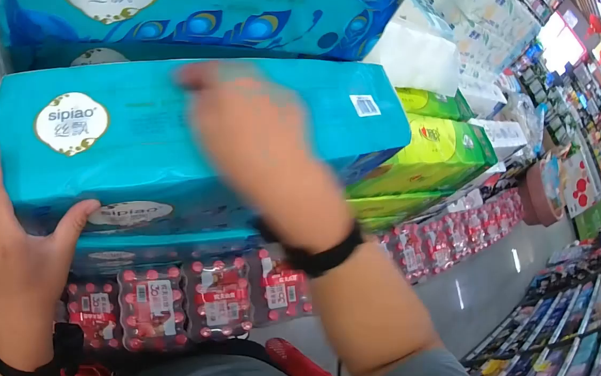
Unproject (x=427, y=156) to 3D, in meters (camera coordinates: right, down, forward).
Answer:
(0.289, -0.061, 0.692)

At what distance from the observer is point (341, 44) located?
44.1cm

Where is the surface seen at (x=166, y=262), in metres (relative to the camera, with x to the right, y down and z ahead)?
(-0.356, 0.213, 0.827)

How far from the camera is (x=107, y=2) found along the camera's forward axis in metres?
0.24

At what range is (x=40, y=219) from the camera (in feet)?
0.81

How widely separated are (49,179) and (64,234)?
0.177ft

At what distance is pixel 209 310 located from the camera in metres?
0.82

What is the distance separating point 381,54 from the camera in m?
0.60

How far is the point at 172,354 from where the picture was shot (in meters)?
0.74

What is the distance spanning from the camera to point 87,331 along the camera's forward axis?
2.612ft

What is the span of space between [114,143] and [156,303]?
628mm

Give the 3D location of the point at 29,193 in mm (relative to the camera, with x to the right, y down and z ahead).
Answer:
(-223, 12, 206)

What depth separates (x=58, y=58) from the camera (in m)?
0.32

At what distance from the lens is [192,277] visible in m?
0.86

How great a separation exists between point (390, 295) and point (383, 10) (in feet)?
1.16
